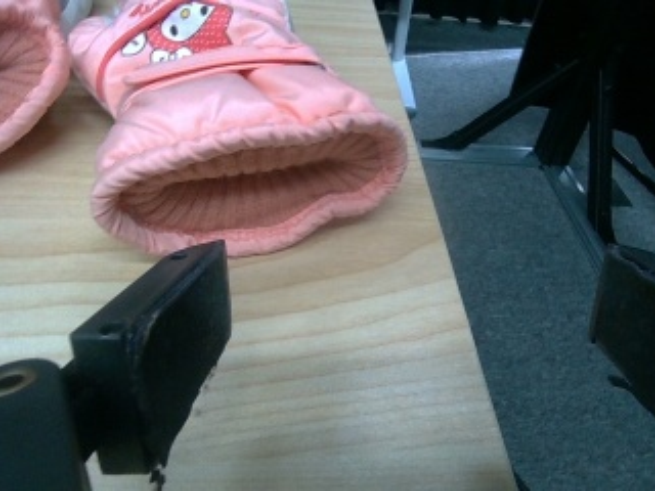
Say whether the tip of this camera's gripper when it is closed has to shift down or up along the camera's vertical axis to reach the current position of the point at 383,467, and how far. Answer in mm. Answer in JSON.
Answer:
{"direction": "down", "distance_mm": 52}

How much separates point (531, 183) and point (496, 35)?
0.911 metres

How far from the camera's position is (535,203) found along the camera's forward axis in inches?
45.10

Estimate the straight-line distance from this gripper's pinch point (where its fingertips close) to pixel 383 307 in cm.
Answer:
4.0

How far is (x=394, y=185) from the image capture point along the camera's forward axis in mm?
161

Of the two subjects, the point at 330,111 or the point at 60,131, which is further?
the point at 60,131

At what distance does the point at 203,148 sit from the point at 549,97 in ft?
4.067

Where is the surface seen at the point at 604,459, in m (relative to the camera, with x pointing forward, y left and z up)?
(0.708, -0.468, -0.361)

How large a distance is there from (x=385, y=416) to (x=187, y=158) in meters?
0.091

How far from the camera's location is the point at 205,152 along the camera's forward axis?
0.127 metres

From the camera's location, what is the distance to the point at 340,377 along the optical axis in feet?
0.435

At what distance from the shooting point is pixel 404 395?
5.09 inches

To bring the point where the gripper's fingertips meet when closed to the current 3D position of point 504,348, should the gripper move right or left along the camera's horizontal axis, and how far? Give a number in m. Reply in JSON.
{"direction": "right", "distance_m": 0.329}

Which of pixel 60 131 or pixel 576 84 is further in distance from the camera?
pixel 576 84

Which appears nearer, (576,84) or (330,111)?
(330,111)

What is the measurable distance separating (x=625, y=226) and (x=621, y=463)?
0.569 meters

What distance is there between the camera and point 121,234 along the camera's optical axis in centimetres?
14.0

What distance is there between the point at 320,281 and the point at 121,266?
0.220 feet

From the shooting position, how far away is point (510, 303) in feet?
3.012

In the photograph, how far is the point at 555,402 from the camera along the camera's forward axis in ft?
2.533

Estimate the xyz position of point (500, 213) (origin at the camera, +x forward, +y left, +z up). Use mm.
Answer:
(1113, -447, 82)

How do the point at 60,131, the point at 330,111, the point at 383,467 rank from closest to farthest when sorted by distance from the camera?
the point at 383,467 → the point at 330,111 → the point at 60,131

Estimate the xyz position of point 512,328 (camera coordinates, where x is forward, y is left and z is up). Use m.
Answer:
(0.876, -0.378, -0.169)

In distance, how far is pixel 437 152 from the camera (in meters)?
1.279

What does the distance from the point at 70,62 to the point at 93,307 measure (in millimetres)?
105

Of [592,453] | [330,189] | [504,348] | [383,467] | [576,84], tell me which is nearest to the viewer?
[383,467]

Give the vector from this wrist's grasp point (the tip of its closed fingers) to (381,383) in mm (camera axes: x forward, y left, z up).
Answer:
(21, 2, -35)
